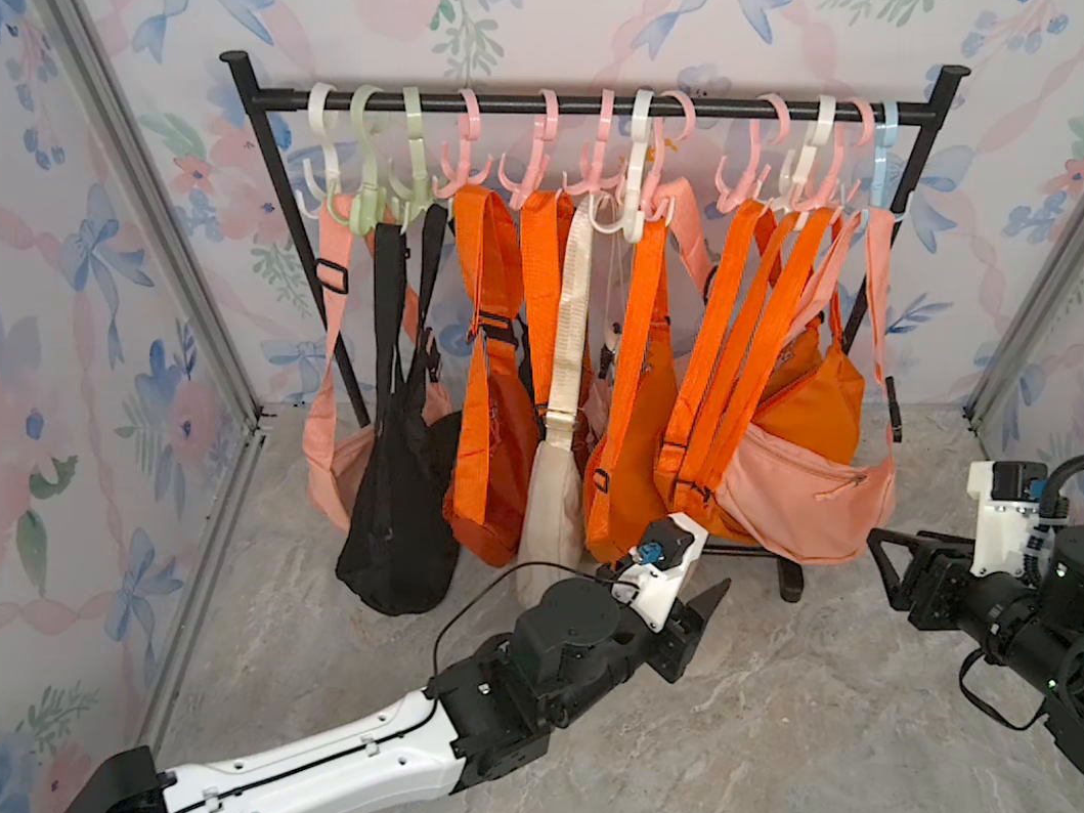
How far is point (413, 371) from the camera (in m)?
0.868
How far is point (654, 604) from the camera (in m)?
0.612
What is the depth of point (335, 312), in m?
0.795
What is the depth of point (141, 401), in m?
0.978
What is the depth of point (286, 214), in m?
0.777
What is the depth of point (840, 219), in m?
0.732
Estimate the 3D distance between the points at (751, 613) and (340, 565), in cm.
52.6
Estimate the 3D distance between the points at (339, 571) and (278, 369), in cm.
46.1
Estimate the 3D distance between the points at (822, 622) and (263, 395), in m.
0.932
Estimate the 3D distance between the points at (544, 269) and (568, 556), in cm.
31.7
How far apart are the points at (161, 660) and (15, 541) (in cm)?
32.9
